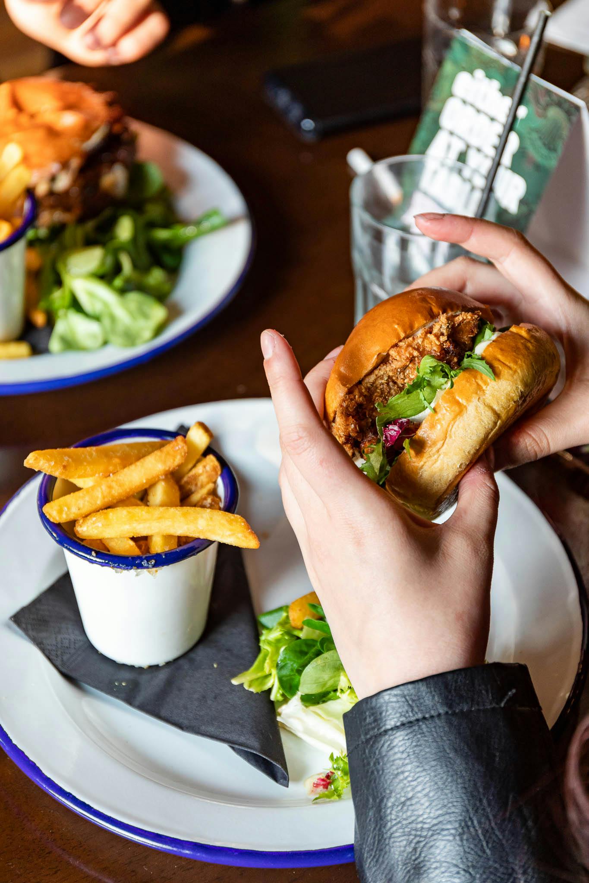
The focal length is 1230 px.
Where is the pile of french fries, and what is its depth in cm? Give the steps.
Location: (141, 494)
Opposite edges: (25, 464), (245, 521)
Span in pixels = √((245 − 25)² + (521 − 464)²) = 227 px
Physical span ≈ 9.7 cm
Distance from the camera = focal length × physical span / span in pixels = 1230 × 9.7 / 227 = 52.6 cm
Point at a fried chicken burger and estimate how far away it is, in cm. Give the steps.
Location: (433, 390)
Opposite edges: (351, 455), (533, 325)
Span in pixels = √((533 − 351)² + (455 − 325)²) = 224 px
Physical span ≈ 9.6 cm
Distance from the camera = focal length × physical span / span in pixels = 1230 × 9.6 / 224 = 52.7 cm
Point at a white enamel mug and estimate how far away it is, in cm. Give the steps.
Location: (140, 583)
Opposite edges: (115, 431), (155, 664)
Span in pixels = √((155 − 115)² + (664 − 431)²) = 236 px
Physical span ≈ 10.2 cm
Distance from the camera = focal length × physical span / span in pixels = 1230 × 10.2 / 236 = 53.2 cm
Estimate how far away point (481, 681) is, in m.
0.433
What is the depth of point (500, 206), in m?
0.718
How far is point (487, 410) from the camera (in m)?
0.513
